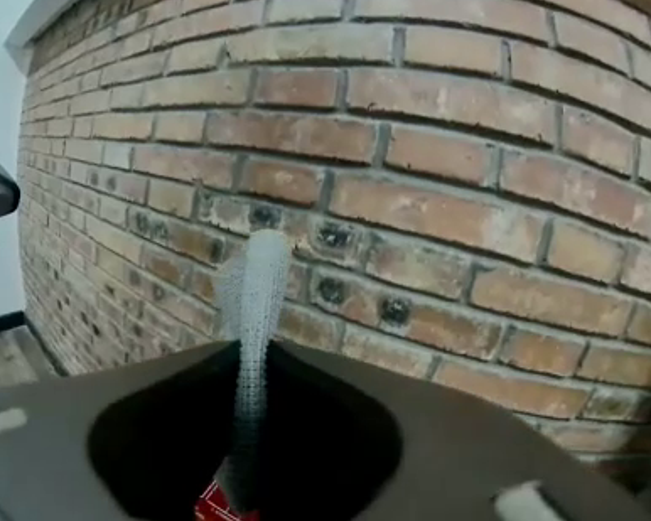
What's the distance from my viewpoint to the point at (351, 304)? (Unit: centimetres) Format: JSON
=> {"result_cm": 31.3}
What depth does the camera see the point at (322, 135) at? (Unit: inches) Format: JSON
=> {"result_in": 10.8}
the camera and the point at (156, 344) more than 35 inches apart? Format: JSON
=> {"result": false}
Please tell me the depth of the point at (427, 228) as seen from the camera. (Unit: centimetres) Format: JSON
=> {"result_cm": 27.5}
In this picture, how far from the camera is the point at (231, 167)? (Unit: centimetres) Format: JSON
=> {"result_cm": 30.8}
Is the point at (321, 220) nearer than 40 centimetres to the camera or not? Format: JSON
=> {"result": true}
